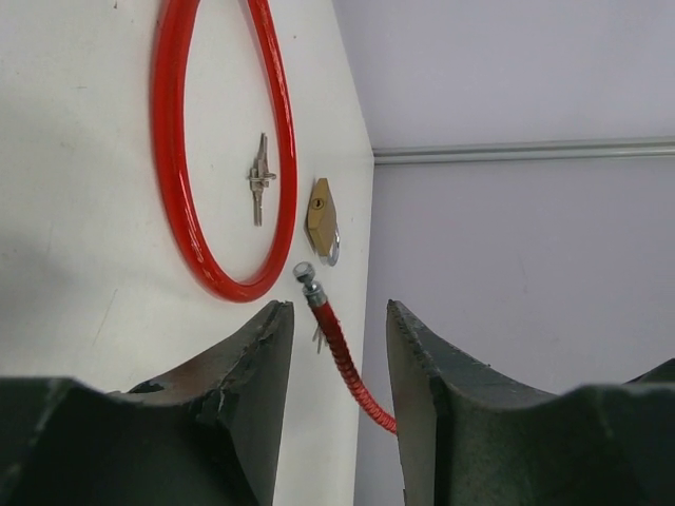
The scene depth at point (343, 154) is 57.0 cm.
A straight line from point (582, 25) to point (60, 83) would be 62.7 cm long.
The distance from point (517, 187) to point (12, 188) is 82.6 cm.
